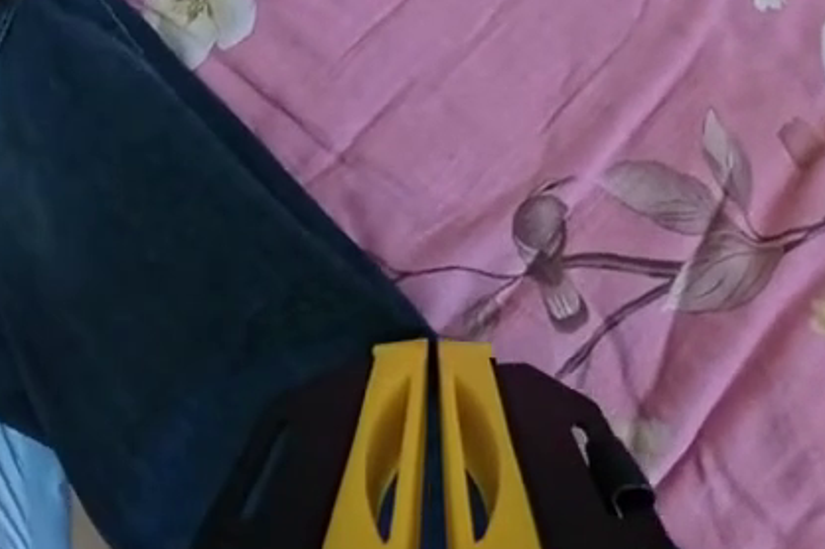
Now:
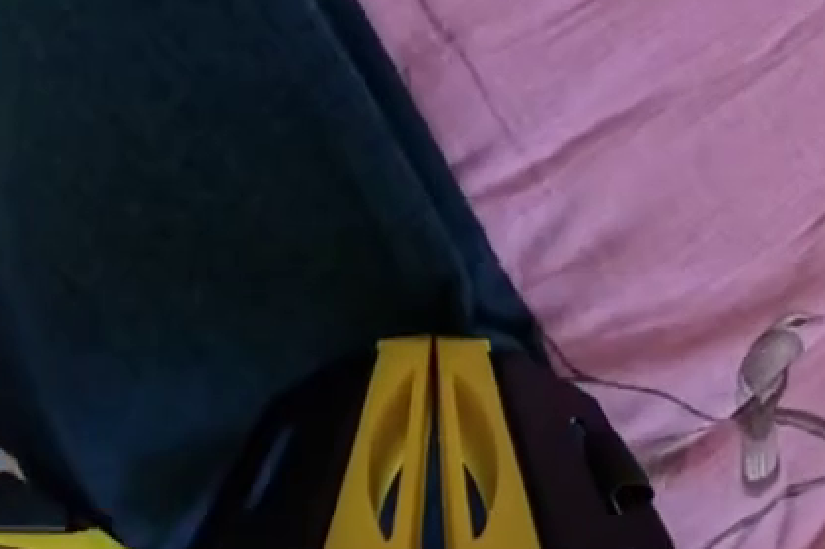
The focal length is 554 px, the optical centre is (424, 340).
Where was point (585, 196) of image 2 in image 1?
[370, 162]
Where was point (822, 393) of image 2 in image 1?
[603, 235]
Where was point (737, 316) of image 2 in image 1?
[503, 199]
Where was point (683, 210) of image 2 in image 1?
[439, 146]
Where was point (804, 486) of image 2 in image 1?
[620, 315]
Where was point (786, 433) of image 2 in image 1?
[579, 273]
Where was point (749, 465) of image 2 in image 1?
[552, 306]
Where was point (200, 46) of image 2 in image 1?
[147, 153]
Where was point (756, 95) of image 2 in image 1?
[478, 57]
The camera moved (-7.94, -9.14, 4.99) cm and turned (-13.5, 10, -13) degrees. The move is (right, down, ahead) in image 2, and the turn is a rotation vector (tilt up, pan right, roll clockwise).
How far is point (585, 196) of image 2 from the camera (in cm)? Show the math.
Match in image 1: (370, 162)
Lens distortion: small
Corrected for the turn = (370, 162) rotated by (13.5, -10, 13) degrees = (322, -25)
Shift in x = 322 - 585 = -263 px
Pixels from centre = 322 - 424 = -102 px
Depth = (focal length · move right - pixels from centre · move ahead) / shift = (554 · (-7.94) - (-102) · 4.99) / (-263) = (-4398.76 - (-508.98)) / (-263) = -3889.78 / (-263) = 14.8 cm
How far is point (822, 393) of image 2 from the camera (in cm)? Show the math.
Match in image 1: (603, 235)
Lens distortion: too large to triangulate
Depth by eye ≈ 14.8 cm
